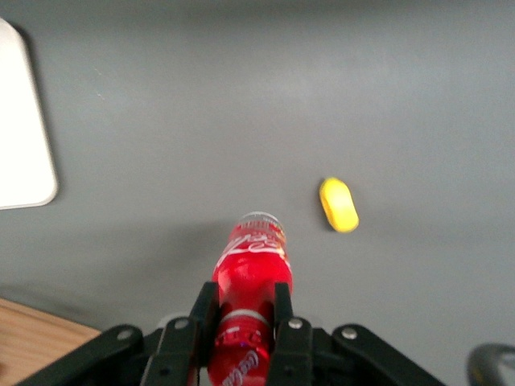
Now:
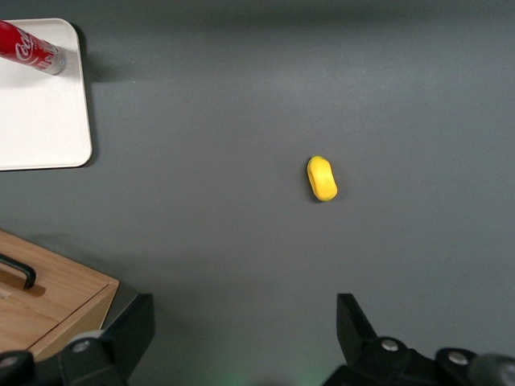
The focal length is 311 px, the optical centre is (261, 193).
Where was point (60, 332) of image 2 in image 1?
out of view
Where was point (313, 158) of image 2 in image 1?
[327, 180]
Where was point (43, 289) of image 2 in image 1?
[5, 366]
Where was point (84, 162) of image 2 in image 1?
[48, 201]
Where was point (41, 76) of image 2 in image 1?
out of view
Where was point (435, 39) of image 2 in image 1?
[474, 26]
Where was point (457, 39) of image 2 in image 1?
[501, 23]
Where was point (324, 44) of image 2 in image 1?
[337, 38]
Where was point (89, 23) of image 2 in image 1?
[36, 22]
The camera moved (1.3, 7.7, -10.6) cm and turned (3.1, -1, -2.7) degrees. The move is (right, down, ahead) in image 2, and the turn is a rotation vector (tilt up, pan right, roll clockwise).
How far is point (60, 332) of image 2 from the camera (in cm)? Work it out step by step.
In image 1: out of view, so can't triangulate
Depth ≈ 44.7 cm
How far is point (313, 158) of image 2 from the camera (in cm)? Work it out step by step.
In image 1: (327, 180)
Lens distortion: small
With the camera's turn undone = (327, 180) rotated by (-3.1, 1, 2.7) degrees = (333, 200)
Disparity in y = 200 - 158 = 42 px
Pixels from centre = 200 - 193 = 7 px
Depth = (focal length × move down - pixels from centre × move ahead) / disparity = (311 × 7.7 - 7 × (-10.6)) / 42 = (2394.7 - (-74.2)) / 42 = 2468.9 / 42 = 58.8 cm
